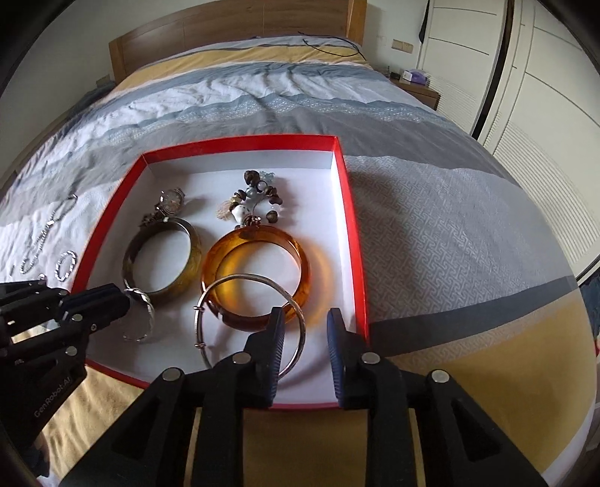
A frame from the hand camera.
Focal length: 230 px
Prompt: When you look at this picture and think about how far things are from the camera, which would you say is nearer, the point at (349, 95) or the point at (338, 258)?
A: the point at (349, 95)
B: the point at (338, 258)
Response: B

Prompt: Roughly how far is the point at (397, 93) from the point at (338, 258) in the actual scene?
A: 375 mm
B: 610 mm
Response: B

Prompt: Range to the point at (273, 303)?
A: 144 mm
B: 86 mm
Response: A

Prompt: Out of the point at (252, 113) and the point at (386, 151), which one is the farther away?
A: the point at (252, 113)
B: the point at (386, 151)
Response: A

